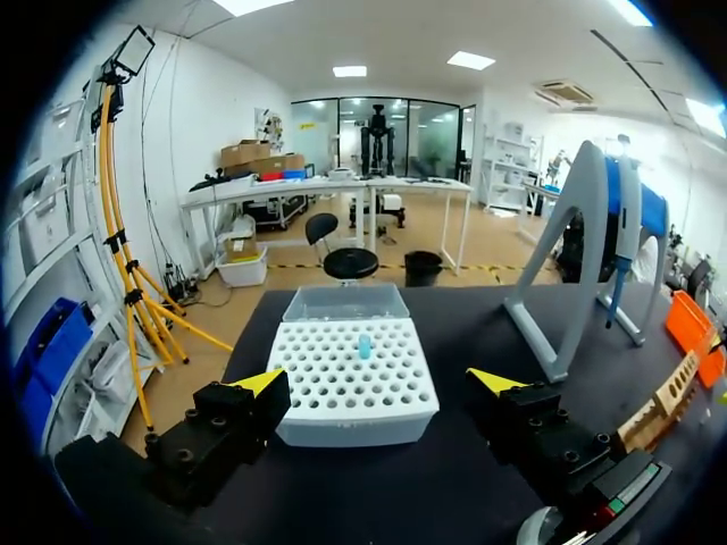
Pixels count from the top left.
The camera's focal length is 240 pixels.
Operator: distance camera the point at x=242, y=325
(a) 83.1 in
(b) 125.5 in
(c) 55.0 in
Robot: c
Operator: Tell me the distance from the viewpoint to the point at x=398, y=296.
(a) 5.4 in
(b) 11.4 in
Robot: b
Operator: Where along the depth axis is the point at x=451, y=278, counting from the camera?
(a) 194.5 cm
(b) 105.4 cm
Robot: a
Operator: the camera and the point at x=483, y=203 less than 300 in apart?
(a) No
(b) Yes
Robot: b
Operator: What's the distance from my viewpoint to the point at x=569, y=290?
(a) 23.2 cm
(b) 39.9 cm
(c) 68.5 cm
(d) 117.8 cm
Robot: b
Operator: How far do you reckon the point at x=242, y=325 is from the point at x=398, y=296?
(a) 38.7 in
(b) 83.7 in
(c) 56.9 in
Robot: c
